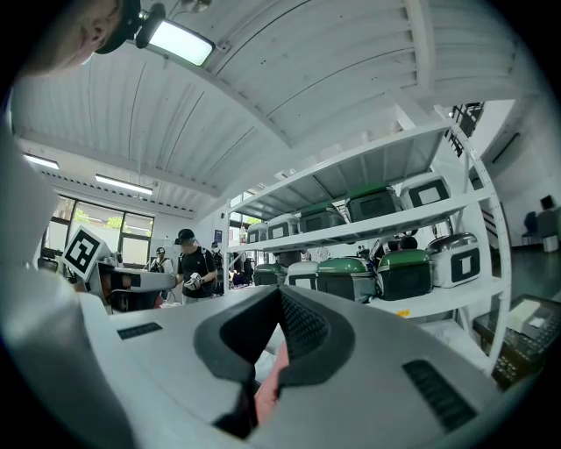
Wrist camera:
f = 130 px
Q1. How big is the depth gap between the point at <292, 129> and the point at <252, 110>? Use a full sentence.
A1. The depth gap between the point at <252, 110> and the farther point at <292, 129> is 1.3 ft.

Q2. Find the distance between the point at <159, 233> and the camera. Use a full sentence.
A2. The distance from the camera to the point at <159, 233> is 10.1 ft.

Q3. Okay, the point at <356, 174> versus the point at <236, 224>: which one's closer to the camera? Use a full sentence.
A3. In this photo, of the point at <356, 174> and the point at <236, 224>, the one closer to the camera is the point at <356, 174>.

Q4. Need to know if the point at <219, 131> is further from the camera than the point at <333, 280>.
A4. yes

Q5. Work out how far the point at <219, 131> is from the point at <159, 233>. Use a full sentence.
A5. The vector from the point at <219, 131> to the point at <159, 233> has a length of 11.6 ft.

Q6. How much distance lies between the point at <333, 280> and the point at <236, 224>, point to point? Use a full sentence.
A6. A straight line from the point at <333, 280> to the point at <236, 224> would be 16.0 ft long.

